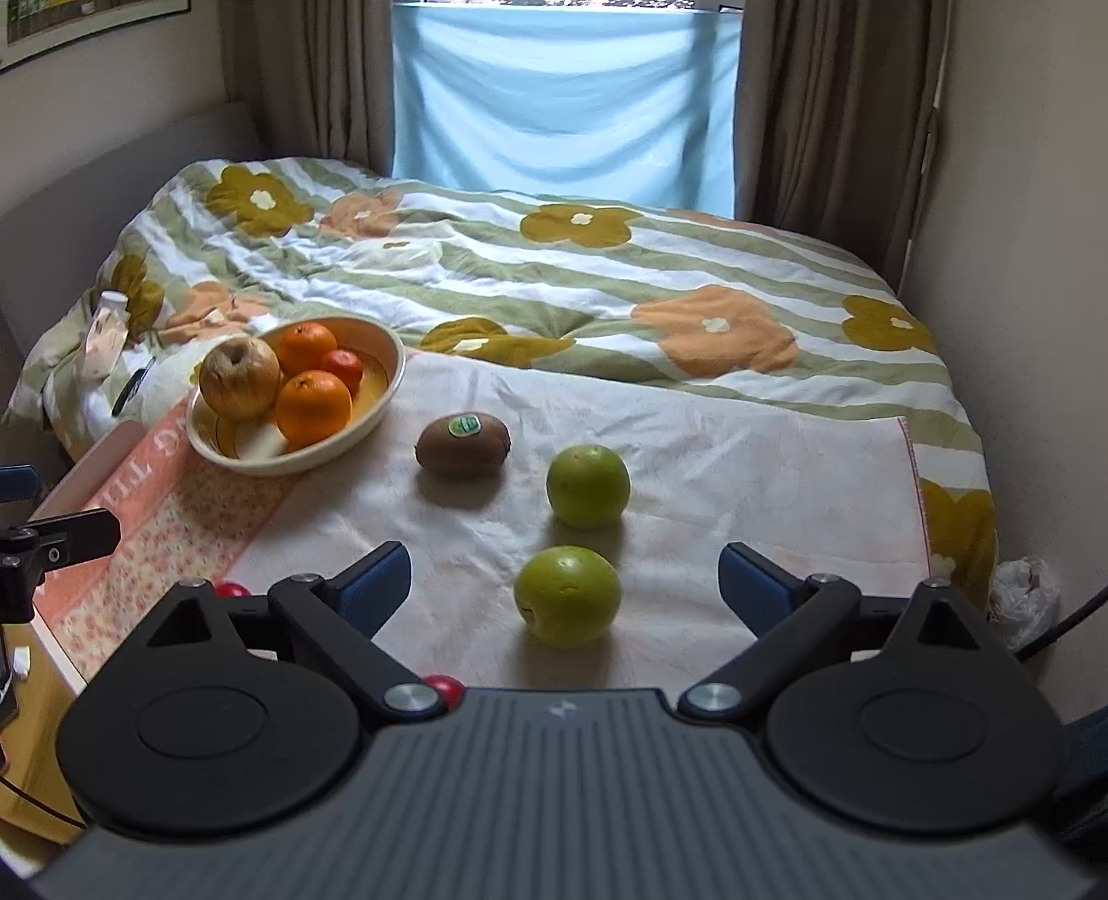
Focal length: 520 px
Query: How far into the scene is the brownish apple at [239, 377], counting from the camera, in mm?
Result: ~348 millimetres
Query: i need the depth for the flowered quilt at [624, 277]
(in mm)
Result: ~960 millimetres
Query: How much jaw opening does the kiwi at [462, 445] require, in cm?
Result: ~4.6 centimetres
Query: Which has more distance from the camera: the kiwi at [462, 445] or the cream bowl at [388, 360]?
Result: The cream bowl
